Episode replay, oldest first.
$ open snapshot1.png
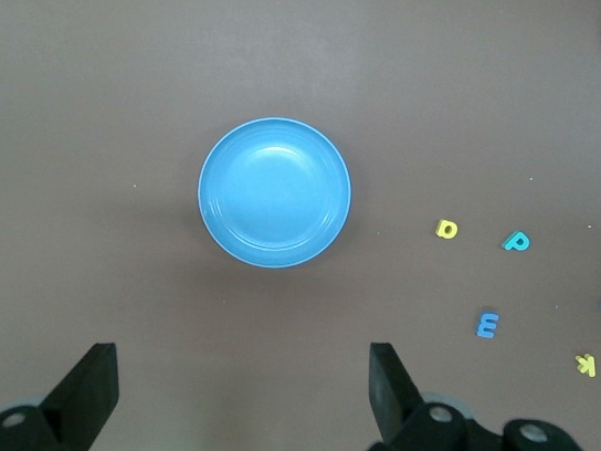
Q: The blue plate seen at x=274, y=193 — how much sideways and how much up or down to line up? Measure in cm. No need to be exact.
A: 1 to the right and 2 up
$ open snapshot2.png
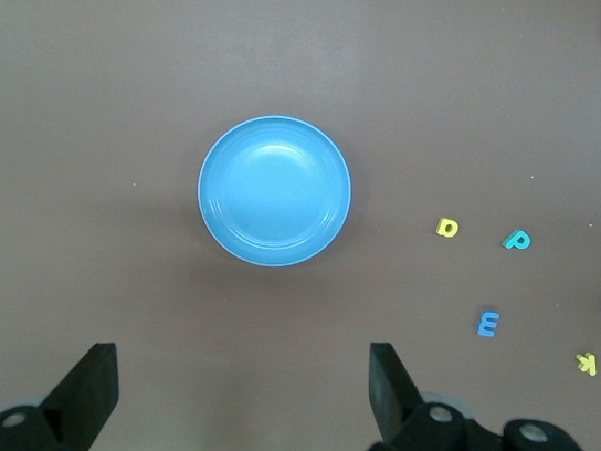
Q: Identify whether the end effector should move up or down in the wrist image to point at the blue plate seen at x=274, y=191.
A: up
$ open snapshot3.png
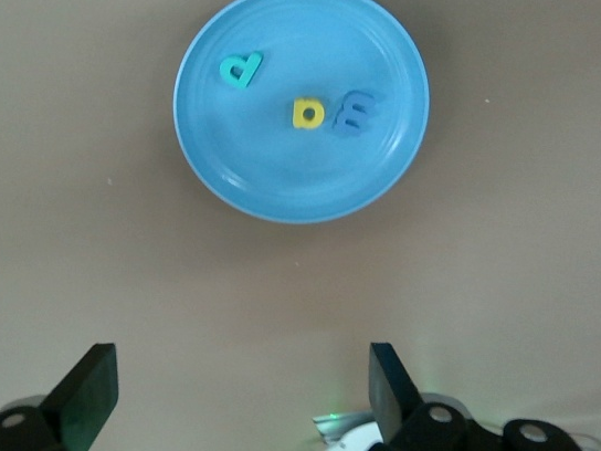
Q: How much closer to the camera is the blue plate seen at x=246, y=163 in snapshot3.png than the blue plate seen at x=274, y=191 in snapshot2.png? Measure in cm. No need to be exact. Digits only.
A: 20
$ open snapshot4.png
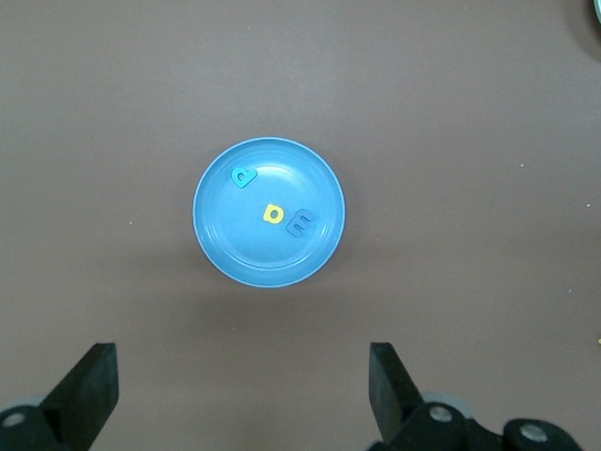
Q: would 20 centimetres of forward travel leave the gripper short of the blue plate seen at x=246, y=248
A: yes
